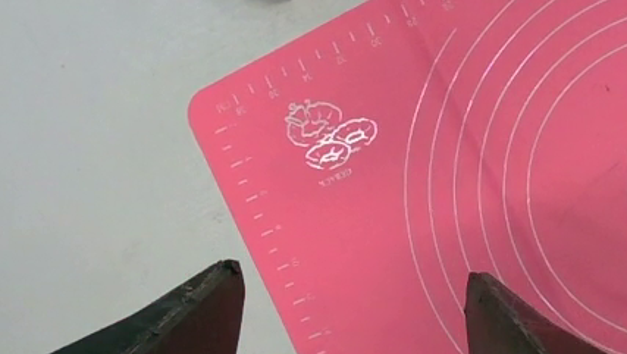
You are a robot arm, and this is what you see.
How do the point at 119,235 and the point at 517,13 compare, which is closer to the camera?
point at 517,13
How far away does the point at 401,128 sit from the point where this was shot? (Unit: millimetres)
314
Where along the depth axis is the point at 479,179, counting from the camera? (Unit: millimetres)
305
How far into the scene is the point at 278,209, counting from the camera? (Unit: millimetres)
330
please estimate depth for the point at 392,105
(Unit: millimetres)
315
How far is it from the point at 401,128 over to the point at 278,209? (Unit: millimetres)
76
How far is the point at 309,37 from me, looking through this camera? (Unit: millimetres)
325
